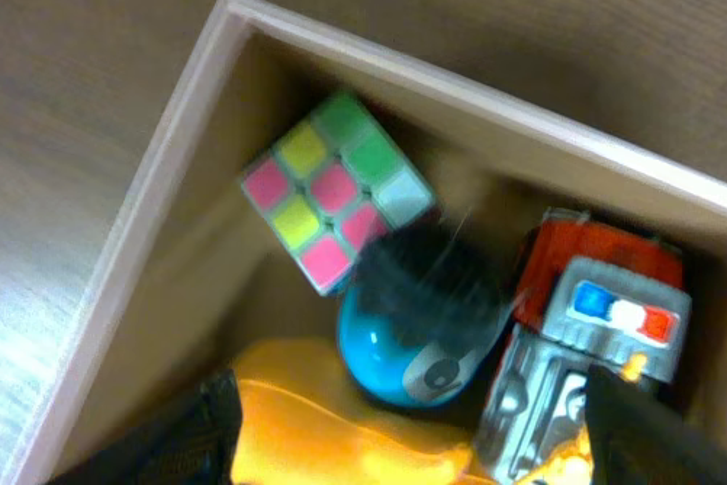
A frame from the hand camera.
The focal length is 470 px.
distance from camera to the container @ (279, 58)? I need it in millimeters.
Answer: It's 178 millimeters away.
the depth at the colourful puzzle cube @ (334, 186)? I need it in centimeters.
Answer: Around 19.0 centimeters.
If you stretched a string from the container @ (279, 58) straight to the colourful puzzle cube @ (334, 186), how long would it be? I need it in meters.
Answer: Roughly 0.053 meters in a straight line.
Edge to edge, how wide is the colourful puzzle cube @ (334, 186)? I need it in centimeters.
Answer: roughly 6.0 centimeters
